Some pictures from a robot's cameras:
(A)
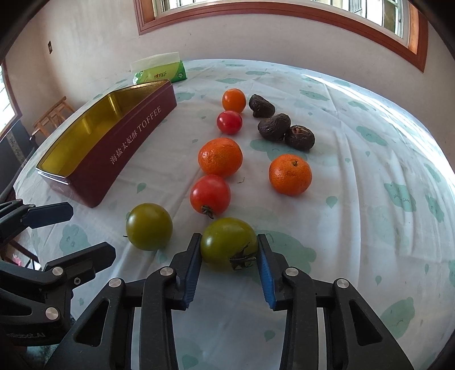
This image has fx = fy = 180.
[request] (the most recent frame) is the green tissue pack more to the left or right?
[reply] left
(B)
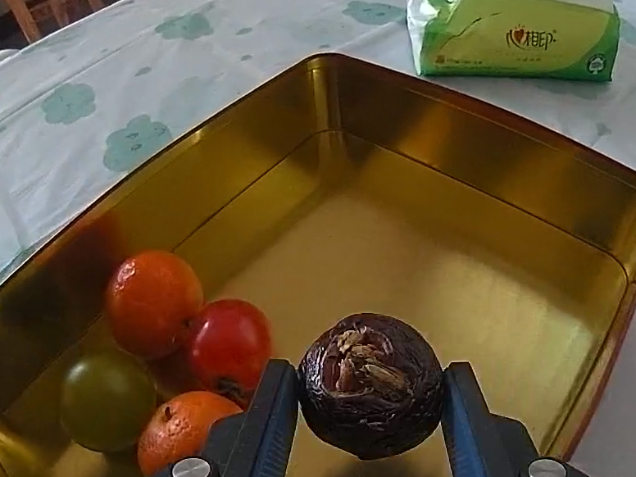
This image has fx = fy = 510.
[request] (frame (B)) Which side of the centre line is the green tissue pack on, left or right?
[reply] right
